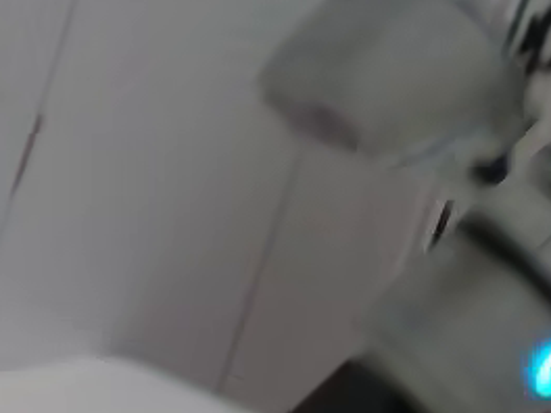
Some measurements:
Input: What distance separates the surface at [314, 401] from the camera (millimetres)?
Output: 359 millimeters
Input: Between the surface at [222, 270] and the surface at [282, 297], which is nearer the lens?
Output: the surface at [222, 270]
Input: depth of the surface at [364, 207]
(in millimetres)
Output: 1201 millimeters
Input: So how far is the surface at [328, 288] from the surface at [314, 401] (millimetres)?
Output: 842 millimeters
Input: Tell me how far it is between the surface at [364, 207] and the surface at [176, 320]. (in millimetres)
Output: 322 millimeters
